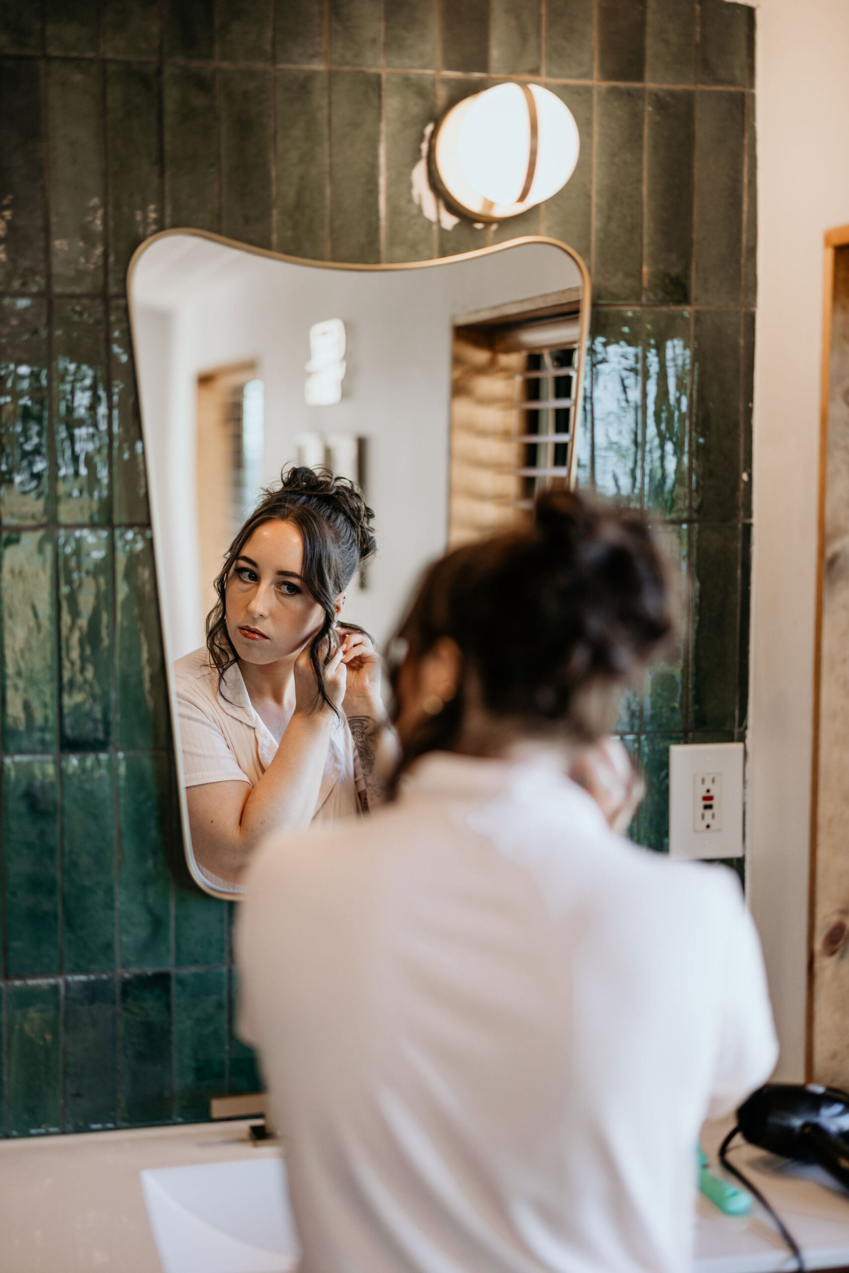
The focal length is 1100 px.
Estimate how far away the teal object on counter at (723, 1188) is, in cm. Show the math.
Edges: (697, 1154), (751, 1208)
True span ≈ 9.0 cm
Apparent span = √((751 - 697)² + (1208 - 1154)²) = 76 px
Depth = focal length · true span / apparent span = 1100 · 9.0 / 76 = 130.3 cm
